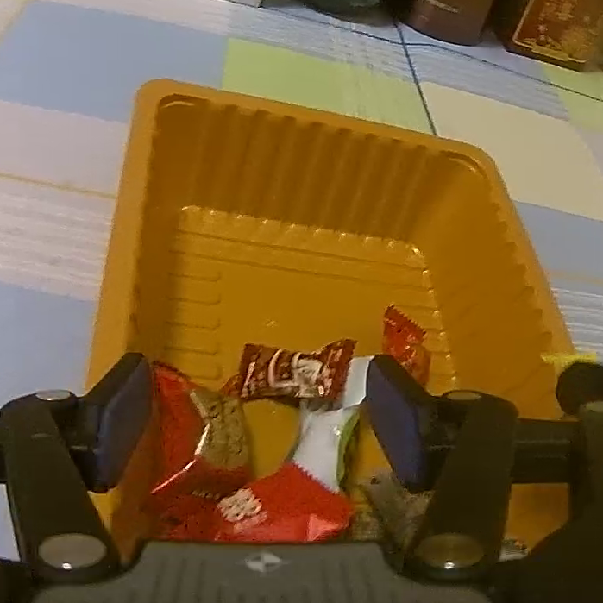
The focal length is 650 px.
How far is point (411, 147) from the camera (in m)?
0.367
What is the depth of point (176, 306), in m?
0.317
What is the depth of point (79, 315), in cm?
30.0
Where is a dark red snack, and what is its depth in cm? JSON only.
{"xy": [271, 371], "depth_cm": 28.3}
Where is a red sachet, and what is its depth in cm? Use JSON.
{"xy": [204, 441], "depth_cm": 22.9}
